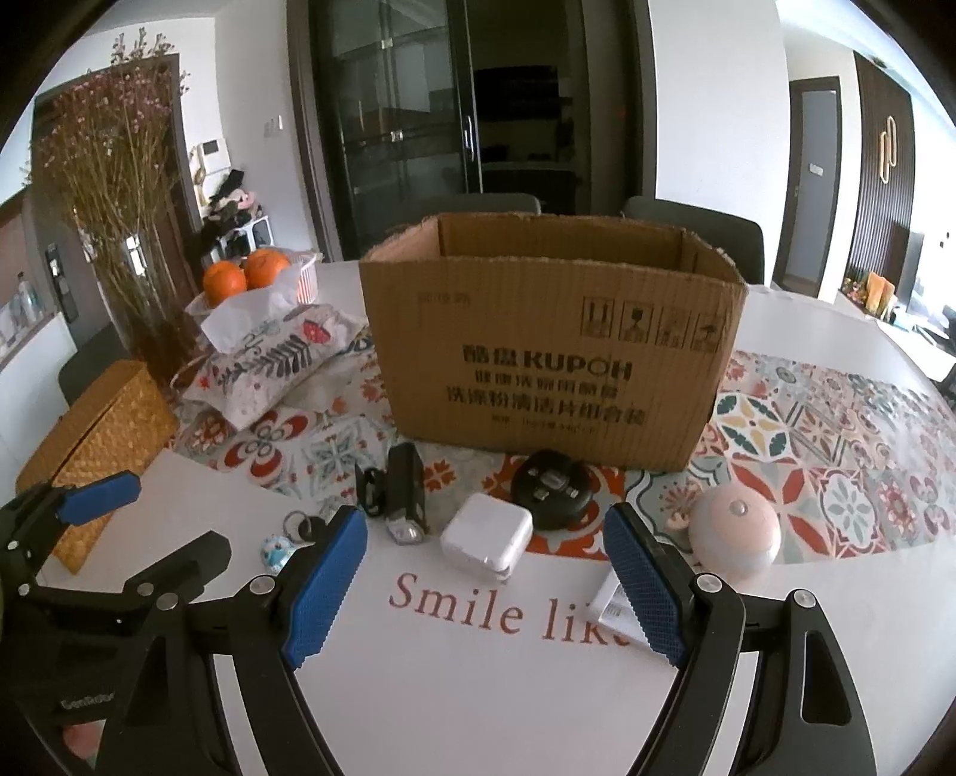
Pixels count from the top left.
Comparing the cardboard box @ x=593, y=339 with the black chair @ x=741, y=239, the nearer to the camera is the cardboard box.
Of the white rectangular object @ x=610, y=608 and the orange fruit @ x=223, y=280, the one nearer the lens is the white rectangular object.
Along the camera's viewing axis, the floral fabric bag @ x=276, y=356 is 34 centimetres out.
